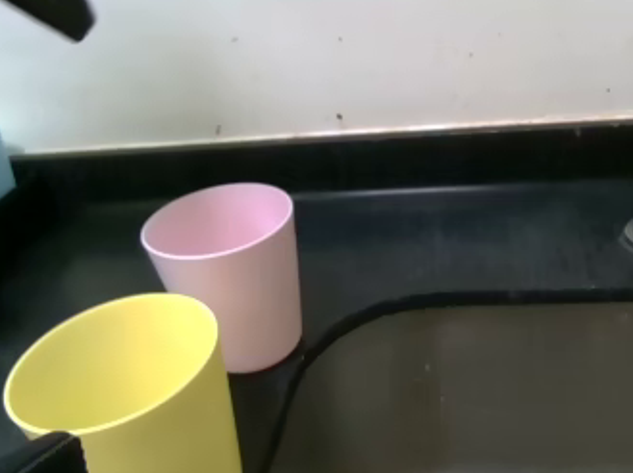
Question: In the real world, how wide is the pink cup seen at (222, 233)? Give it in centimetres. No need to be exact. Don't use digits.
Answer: six centimetres

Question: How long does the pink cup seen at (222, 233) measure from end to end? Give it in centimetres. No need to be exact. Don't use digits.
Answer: ten centimetres

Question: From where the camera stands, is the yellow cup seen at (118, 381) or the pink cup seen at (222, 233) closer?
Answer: the yellow cup

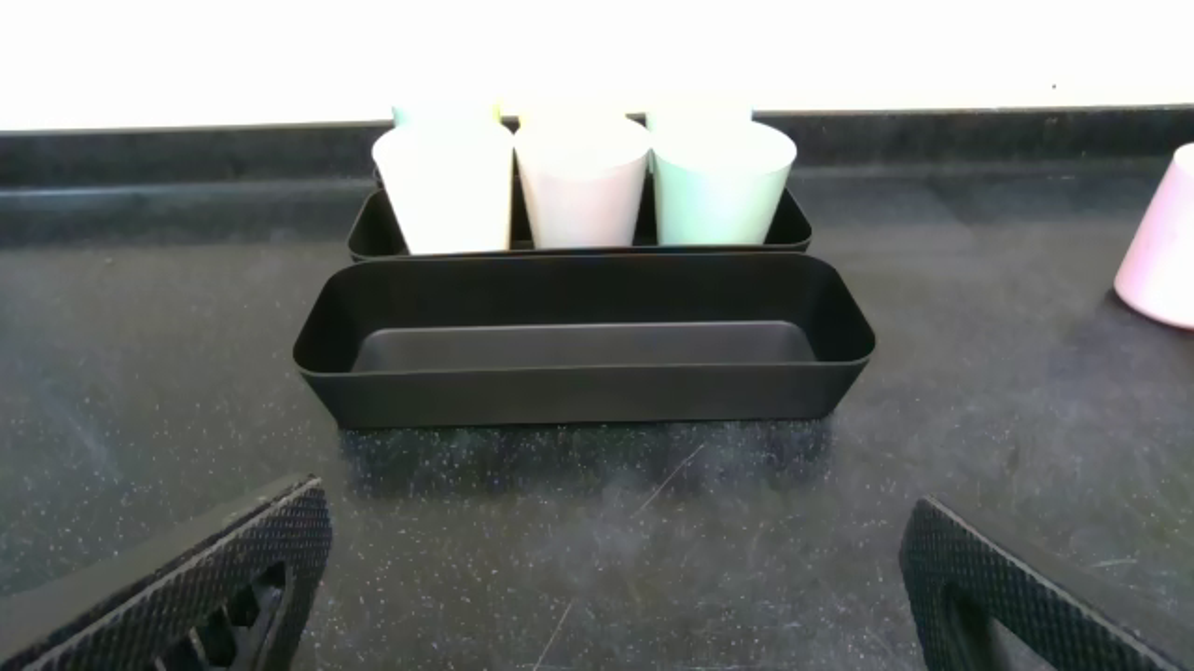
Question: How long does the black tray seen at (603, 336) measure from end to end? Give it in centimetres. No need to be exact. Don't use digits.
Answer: twenty-seven centimetres

